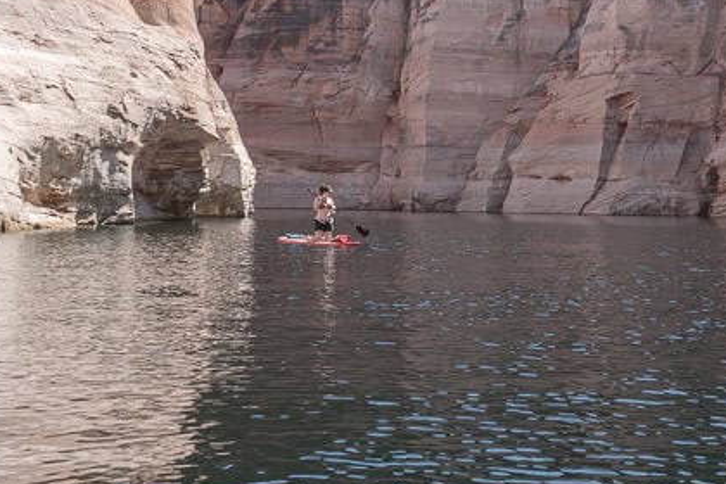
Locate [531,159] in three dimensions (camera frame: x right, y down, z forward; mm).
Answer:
(11549, -5652, 76387)

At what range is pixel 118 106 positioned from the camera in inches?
1585

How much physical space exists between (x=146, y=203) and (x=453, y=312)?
3419 cm

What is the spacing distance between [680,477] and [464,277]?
1500 cm

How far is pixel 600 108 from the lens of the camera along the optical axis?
73.0 m

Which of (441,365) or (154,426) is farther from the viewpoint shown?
(441,365)

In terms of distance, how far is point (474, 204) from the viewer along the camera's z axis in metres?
79.7

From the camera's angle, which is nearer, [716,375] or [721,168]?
[716,375]

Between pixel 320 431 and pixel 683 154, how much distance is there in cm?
6413

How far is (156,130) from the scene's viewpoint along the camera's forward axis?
4349 centimetres

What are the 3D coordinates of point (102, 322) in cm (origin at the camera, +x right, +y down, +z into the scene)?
(-338, 103, 1490)

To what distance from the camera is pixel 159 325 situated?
14858mm

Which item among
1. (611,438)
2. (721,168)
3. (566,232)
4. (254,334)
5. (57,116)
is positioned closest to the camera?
(611,438)

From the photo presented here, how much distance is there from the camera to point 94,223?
4014cm

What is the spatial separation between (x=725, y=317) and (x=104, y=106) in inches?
1097

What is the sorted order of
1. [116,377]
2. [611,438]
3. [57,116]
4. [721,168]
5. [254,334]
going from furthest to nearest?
1. [721,168]
2. [57,116]
3. [254,334]
4. [116,377]
5. [611,438]

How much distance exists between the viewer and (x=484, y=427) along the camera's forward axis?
31.1ft

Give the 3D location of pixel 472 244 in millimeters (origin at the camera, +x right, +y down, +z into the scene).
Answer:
(3430, 52, 34997)

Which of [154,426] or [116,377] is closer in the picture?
[154,426]

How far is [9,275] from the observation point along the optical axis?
19850 millimetres

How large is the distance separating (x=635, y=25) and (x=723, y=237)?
37.8 metres

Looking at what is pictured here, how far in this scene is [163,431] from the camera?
9100 mm

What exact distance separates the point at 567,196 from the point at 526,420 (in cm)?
6472
